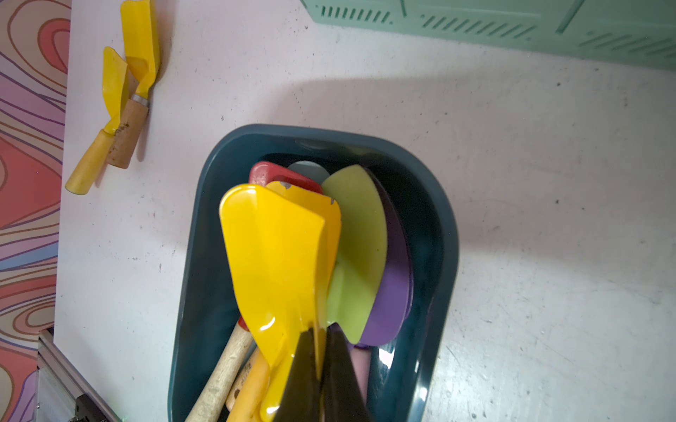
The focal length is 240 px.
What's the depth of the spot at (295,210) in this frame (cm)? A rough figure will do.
9cm

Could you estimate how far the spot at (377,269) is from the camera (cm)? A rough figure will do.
13cm

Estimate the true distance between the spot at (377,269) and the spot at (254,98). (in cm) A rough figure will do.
19cm

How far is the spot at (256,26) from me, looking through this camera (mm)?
229mm

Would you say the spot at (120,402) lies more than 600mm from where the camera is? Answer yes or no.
no

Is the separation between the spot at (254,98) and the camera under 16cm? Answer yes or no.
no

